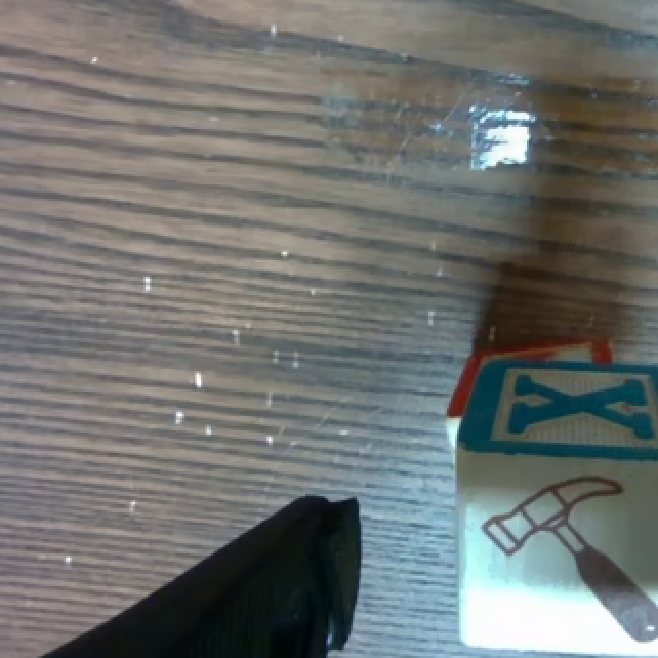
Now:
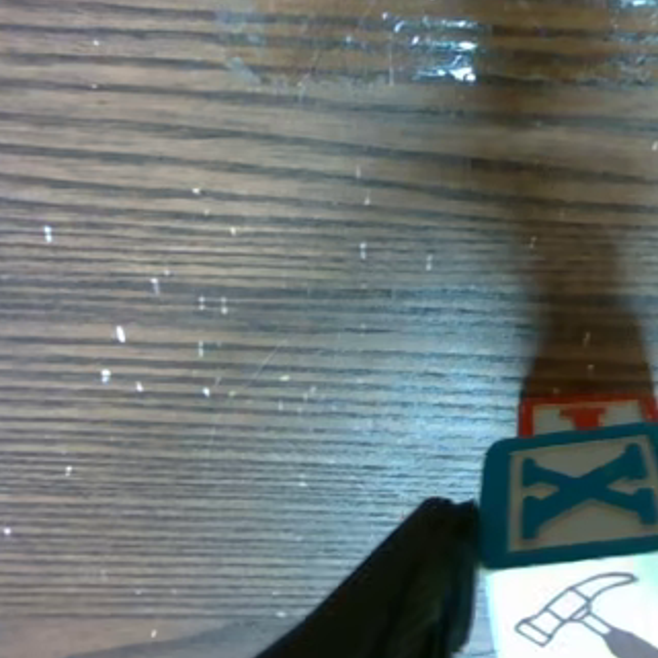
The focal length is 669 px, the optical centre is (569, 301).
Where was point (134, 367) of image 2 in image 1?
[206, 412]
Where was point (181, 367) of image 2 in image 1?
[249, 415]
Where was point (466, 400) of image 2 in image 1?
hidden
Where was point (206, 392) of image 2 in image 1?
[269, 440]
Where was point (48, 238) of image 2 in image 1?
[146, 288]
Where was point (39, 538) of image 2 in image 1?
[96, 568]
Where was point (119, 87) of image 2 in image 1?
[229, 157]
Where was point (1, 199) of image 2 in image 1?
[111, 250]
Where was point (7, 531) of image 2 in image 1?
[67, 560]
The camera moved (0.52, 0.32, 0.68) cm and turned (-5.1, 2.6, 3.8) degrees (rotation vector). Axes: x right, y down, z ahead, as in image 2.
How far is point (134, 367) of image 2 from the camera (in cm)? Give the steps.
In image 1: (206, 412)
Lens distortion: small
Corrected for the turn = (206, 412) rotated by (5.1, -2.6, -3.8) degrees = (177, 379)
Parallax in x = 177 - 134 = 43 px
Pixels from centre = 177 - 569 = -392 px
Depth = (focal length × move right - pixels from centre × move ahead) / parallax = (669 × 0.52 - (-392) × 0.68) / 43 = (347.88 - (-266.56)) / 43 = 614.44 / 43 = 14.3 cm
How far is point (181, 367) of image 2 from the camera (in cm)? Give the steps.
In image 1: (249, 415)
Lens distortion: small
Corrected for the turn = (249, 415) rotated by (5.1, -2.6, -3.8) degrees = (222, 378)
Parallax in x = 222 - 181 = 41 px
Pixels from centre = 222 - 569 = -347 px
Depth = (focal length × move right - pixels from centre × move ahead) / parallax = (669 × 0.52 - (-347) × 0.68) / 41 = (347.88 - (-235.96)) / 41 = 583.84 / 41 = 14.2 cm
